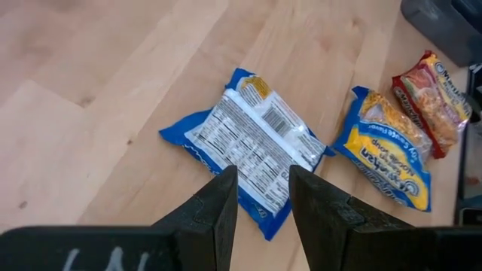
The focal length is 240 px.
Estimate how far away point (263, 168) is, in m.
0.217
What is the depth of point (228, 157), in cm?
20.8
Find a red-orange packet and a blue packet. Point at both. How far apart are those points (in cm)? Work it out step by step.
Red-orange packet: at (437, 98), depth ≈ 33.2 cm
Blue packet: at (252, 147), depth ≈ 21.7 cm
Difference across the image ≈ 26.6 cm
Depth difference = 33.2 - 21.7 = 11.5 cm
Straight-line distance = sqrt(difference across the image^2 + depth difference^2) = sqrt(26.6^2 + 11.5^2) = 29.0 cm
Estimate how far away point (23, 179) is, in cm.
17.5
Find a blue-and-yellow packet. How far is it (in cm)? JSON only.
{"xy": [388, 151], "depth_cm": 27.8}
